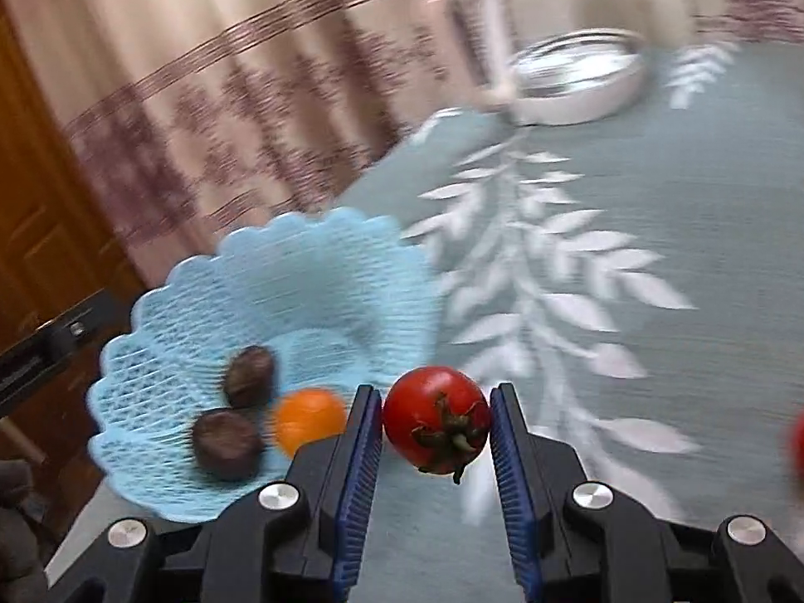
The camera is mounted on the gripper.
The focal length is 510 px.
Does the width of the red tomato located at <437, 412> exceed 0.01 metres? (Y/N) Y
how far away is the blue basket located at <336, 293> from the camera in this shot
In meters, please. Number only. 0.329
